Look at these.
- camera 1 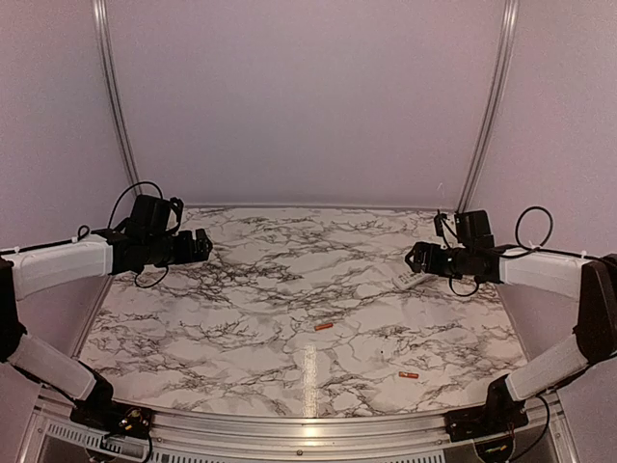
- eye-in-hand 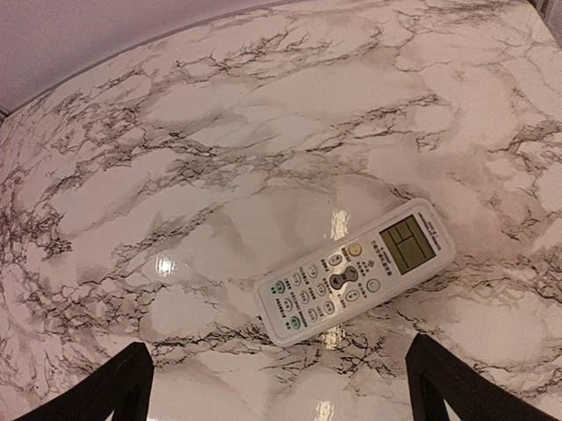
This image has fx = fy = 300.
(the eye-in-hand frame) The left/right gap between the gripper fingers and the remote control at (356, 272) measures 0.048 meters to the right.
